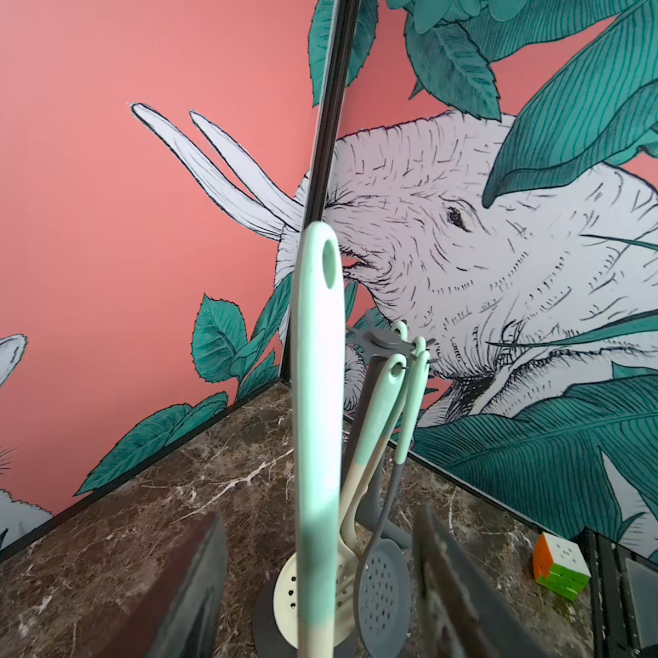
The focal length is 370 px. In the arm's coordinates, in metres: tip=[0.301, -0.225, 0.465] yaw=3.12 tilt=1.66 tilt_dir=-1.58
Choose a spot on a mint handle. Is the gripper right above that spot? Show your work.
Mint handle: at (315, 398)
Spot straight below the gripper: below the picture
Error right in the picture ≈ -0.007 m
Error up in the picture ≈ -0.016 m (measured in the arm's xy plane; from this camera angle, the point appears above the landing spot)
Picture right, in the arm's axes = (cos(yaw), sin(yaw)) = (cos(3.12), sin(3.12)) = (-1.000, 0.022)
Picture up, in the arm's axes = (-sin(yaw), cos(yaw)) = (-0.022, -1.000)
Move = error right × picture right + error up × picture up = -0.007 × (-1.000, 0.022) + (-0.016) × (-0.022, -1.000) = (0.007, 0.016) m
Goal = tip + move = (0.301, -0.225) + (0.007, 0.016) = (0.308, -0.209) m
Distance to move = √(0.007² + 0.016²) = 0.017 m
Lined up (within 0.02 m)? 0.017 < 0.02, so yes
